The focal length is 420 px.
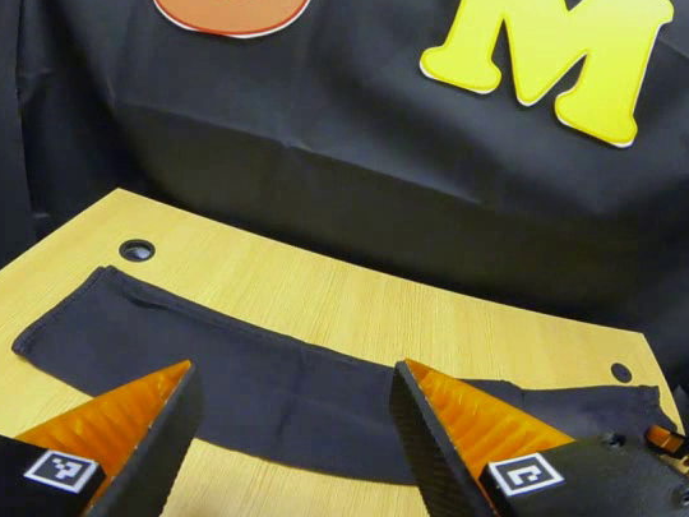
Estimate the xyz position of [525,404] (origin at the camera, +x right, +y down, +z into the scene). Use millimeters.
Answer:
(237, 221, 469)

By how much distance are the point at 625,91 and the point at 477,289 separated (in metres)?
0.455

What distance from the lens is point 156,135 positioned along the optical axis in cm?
60.5

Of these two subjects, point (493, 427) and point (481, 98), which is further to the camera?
point (481, 98)

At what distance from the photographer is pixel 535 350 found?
1.965 ft

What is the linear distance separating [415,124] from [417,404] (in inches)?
20.08

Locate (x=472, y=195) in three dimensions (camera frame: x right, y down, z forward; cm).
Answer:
(19.9, -10.4, 60.0)

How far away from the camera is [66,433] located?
88 millimetres

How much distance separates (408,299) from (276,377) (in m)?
0.289

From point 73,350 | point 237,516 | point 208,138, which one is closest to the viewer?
point 237,516

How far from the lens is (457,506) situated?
3.19 inches

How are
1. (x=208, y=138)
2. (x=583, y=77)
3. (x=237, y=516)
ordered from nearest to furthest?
(x=237, y=516)
(x=583, y=77)
(x=208, y=138)

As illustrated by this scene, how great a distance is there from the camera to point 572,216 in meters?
0.583

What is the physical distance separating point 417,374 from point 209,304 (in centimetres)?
41.5

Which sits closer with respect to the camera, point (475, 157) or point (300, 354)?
point (300, 354)

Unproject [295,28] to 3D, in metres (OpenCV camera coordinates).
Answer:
(-0.065, -0.368, 0.491)

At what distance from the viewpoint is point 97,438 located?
89mm

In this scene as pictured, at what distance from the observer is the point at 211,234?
0.647m

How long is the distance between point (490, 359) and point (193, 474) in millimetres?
427

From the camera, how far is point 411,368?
14.6 cm

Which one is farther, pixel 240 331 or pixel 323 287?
pixel 323 287

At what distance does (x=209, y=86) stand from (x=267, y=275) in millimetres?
342

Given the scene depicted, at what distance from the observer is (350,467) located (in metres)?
0.348
